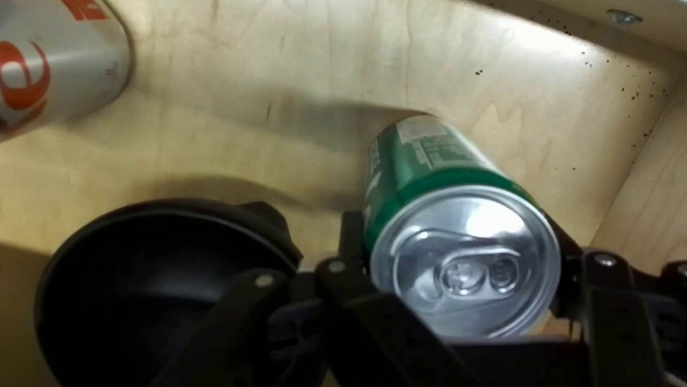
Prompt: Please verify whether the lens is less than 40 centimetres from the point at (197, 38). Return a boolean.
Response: True

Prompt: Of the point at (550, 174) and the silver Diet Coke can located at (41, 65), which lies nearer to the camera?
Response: silver Diet Coke can located at (41, 65)

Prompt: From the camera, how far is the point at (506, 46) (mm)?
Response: 203

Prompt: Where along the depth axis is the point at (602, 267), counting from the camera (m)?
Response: 0.120

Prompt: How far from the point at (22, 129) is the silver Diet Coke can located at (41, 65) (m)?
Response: 0.022

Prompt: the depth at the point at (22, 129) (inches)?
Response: 6.1

